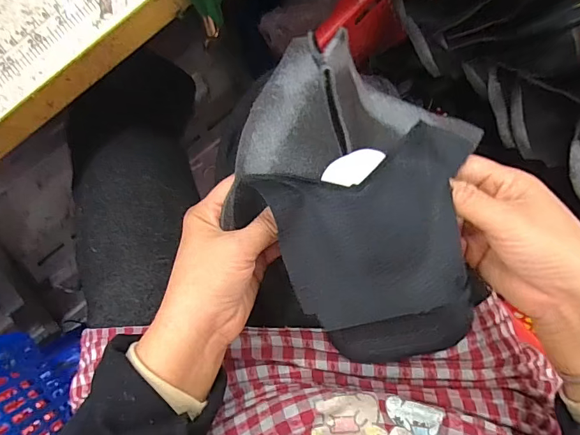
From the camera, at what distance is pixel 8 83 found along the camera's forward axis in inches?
10.57

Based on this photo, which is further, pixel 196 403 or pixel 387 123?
pixel 387 123

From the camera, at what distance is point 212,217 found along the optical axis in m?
0.282

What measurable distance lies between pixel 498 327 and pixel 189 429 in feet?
0.824

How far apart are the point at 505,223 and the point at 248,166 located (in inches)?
6.60

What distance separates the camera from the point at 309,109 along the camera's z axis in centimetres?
28.5

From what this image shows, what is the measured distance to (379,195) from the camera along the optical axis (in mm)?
280

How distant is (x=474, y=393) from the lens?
0.316 meters

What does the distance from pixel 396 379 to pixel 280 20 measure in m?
0.649

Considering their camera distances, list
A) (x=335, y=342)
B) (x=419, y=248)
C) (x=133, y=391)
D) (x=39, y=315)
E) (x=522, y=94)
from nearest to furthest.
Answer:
1. (x=133, y=391)
2. (x=419, y=248)
3. (x=335, y=342)
4. (x=522, y=94)
5. (x=39, y=315)

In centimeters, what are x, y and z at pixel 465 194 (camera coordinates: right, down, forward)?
(11.3, -1.5, 27.6)

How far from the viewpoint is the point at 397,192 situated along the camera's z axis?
11.04 inches

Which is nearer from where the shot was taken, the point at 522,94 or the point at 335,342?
the point at 335,342

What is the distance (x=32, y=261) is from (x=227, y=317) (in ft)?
3.015

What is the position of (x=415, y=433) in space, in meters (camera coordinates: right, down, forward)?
(0.084, 0.145, 0.281)

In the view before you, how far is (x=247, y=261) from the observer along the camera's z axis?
26.8 cm

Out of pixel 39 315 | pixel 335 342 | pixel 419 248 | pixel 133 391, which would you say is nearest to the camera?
pixel 133 391

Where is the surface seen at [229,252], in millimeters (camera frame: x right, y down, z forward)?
(-40, 23, 261)

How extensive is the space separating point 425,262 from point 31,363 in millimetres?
740

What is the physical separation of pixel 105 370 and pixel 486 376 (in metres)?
0.274

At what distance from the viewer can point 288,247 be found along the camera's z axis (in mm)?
270

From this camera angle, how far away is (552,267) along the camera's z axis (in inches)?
10.18
